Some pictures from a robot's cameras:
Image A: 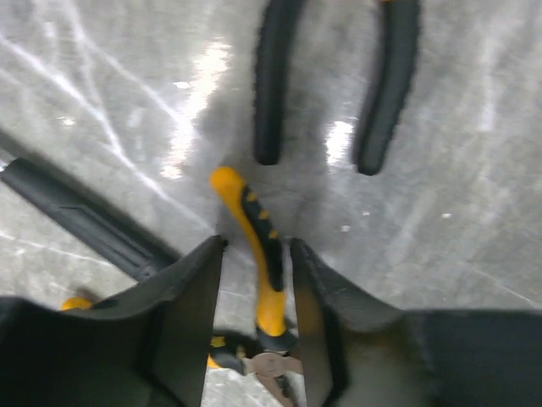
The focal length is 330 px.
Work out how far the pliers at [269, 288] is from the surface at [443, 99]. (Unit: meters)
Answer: Straight line: 0.103 metres.
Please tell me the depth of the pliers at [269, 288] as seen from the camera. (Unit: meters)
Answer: Somewhere near 0.145 metres.
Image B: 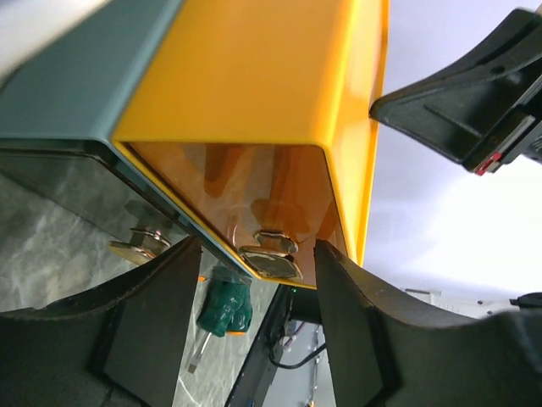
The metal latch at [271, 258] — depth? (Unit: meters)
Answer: About 0.164 metres from the camera.
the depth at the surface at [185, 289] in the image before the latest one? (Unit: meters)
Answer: Estimated at 0.087 metres.
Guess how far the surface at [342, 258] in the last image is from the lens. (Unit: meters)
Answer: That's 0.114 metres.
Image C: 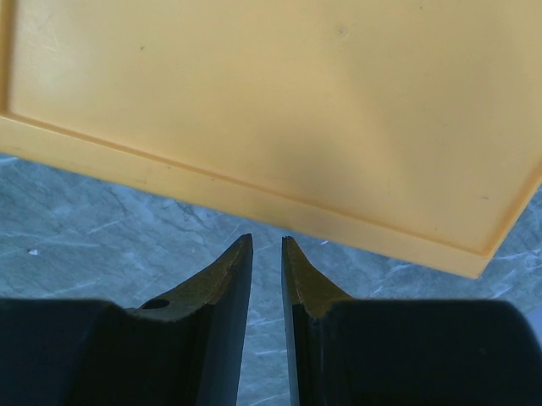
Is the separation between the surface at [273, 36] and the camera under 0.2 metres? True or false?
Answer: true
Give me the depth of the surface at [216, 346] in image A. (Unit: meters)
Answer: The depth is 0.167 metres.
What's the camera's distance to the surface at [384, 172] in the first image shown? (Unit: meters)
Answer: 0.137 metres, roughly.
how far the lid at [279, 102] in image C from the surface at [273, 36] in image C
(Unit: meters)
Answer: ~0.023 metres
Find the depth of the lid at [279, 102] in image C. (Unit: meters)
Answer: The camera is 0.127 metres from the lid at [279, 102] in image C.
